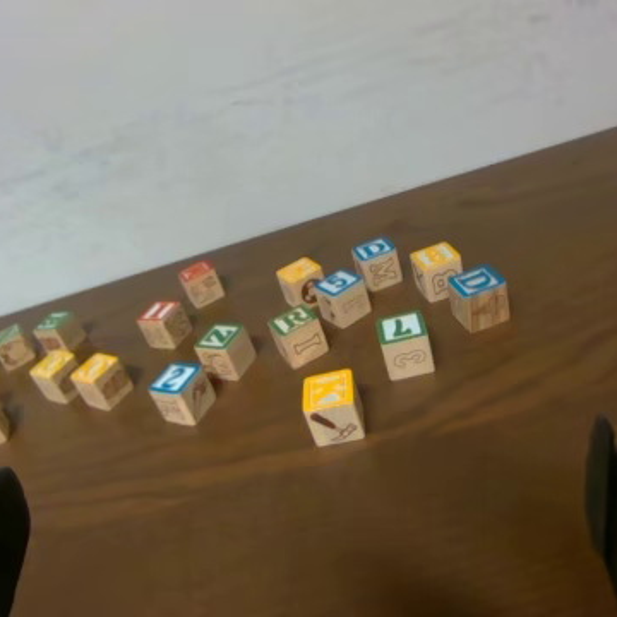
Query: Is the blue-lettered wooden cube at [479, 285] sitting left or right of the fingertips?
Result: Right
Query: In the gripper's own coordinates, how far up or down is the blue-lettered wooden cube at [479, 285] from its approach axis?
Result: 0.070 m down
